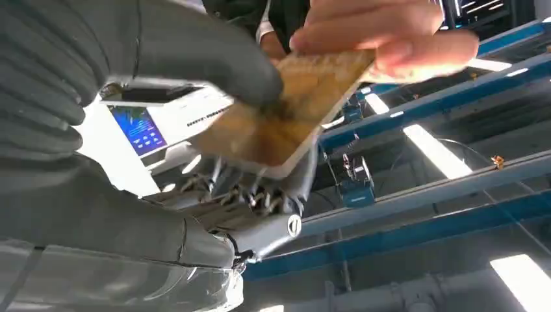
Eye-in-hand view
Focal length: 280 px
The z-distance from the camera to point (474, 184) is 2.18 m.
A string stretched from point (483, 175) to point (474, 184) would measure 0.09 m.
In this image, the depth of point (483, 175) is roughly 2.15 m.
